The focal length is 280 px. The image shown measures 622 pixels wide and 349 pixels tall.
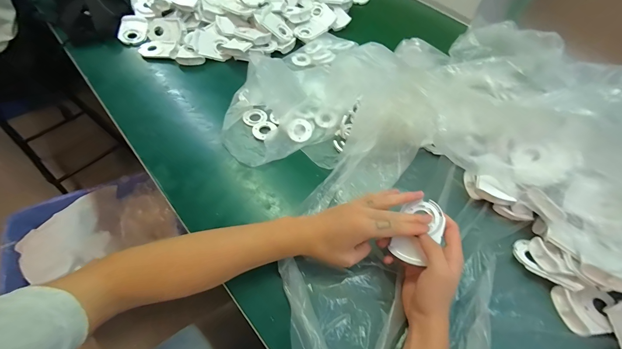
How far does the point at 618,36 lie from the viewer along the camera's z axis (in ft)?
2.814

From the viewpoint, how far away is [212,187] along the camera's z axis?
439 mm

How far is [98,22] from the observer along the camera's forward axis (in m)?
0.652

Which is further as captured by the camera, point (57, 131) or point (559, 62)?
point (57, 131)

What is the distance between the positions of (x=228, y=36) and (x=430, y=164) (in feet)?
1.724

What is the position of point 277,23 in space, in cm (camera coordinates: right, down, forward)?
(-8.0, -35.8, 65.8)

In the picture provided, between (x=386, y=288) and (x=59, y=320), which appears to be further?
(x=386, y=288)

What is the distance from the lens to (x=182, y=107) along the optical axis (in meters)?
0.544

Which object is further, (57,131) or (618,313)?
(57,131)

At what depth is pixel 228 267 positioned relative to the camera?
1.082ft

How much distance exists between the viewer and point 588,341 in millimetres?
344

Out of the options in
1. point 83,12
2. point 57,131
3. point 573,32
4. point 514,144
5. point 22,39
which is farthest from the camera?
point 57,131

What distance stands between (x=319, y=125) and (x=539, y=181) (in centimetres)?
36.3

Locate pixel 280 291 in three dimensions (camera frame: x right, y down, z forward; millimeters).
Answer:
(-40, 151, 355)

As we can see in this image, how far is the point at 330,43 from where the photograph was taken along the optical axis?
0.656 metres

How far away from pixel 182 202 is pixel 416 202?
34.0 cm

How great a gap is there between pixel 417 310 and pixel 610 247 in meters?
0.289

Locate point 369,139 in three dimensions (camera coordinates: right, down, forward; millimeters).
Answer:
(96, -58, 454)

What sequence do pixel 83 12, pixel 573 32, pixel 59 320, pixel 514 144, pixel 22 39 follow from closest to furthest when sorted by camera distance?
pixel 59 320
pixel 514 144
pixel 83 12
pixel 22 39
pixel 573 32

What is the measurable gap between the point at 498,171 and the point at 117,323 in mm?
1418

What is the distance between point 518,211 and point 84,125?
1986 millimetres

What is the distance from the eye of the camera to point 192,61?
0.612 metres

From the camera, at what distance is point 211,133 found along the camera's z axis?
0.508 meters
